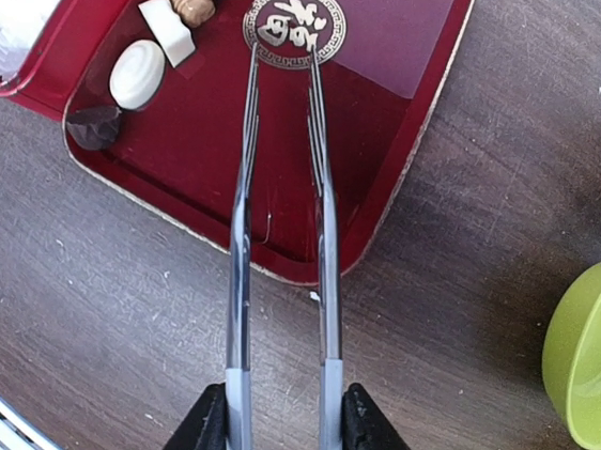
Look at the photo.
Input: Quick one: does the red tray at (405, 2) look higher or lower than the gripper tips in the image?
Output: The red tray at (405, 2) is higher in the image.
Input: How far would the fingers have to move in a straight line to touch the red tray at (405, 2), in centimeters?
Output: 20.4cm from the fingertips.
